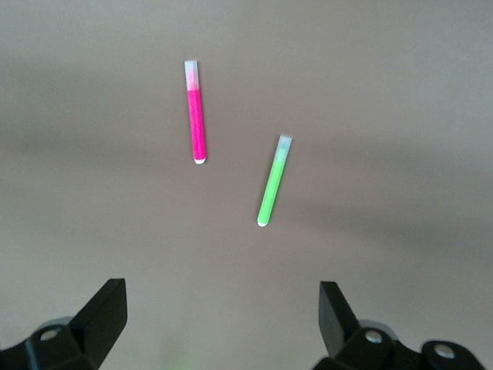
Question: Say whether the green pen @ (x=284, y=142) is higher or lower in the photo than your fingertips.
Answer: The green pen @ (x=284, y=142) is higher in the photo.

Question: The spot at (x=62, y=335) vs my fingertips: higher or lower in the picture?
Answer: The spot at (x=62, y=335) is lower in the picture.

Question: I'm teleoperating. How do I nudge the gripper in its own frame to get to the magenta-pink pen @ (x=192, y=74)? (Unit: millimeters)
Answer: Move 57 mm left, 149 mm up and 265 mm forward.

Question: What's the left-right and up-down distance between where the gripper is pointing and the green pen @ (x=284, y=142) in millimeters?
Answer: Go 61 mm right and 63 mm up.

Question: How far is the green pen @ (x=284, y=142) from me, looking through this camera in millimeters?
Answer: Maybe 429 mm.

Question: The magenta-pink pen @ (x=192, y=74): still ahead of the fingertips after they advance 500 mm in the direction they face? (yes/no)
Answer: No.

